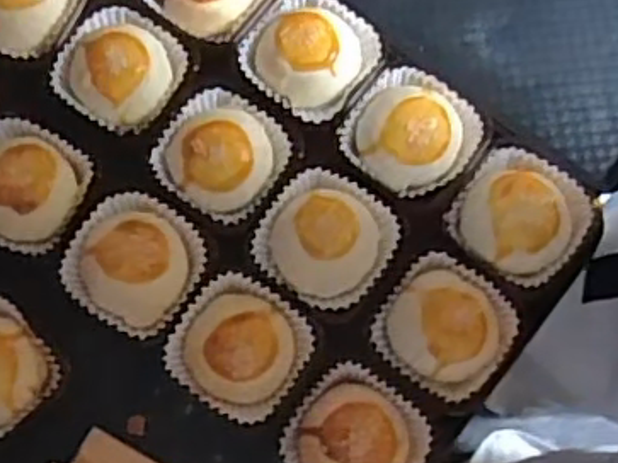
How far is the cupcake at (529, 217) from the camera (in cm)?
52.5
